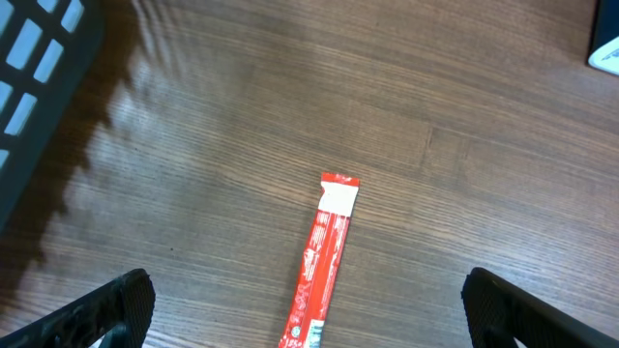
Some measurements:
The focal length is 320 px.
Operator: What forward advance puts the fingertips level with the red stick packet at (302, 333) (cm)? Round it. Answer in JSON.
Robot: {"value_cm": 9}
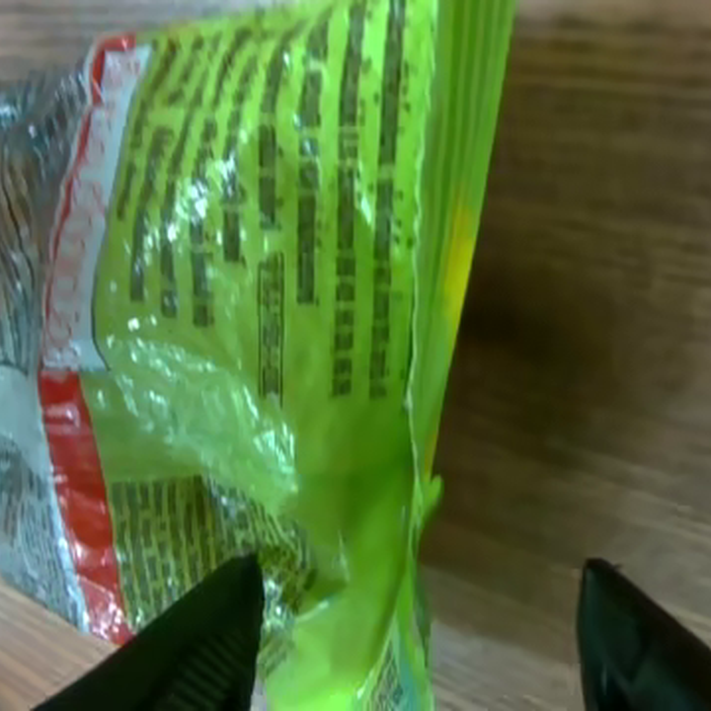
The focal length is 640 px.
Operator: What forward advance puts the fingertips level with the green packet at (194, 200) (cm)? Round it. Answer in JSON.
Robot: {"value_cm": 1}
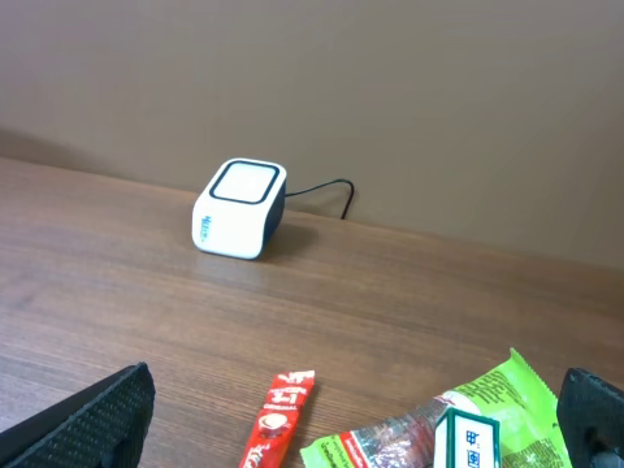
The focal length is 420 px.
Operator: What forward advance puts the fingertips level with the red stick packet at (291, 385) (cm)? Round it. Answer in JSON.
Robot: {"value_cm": 18}
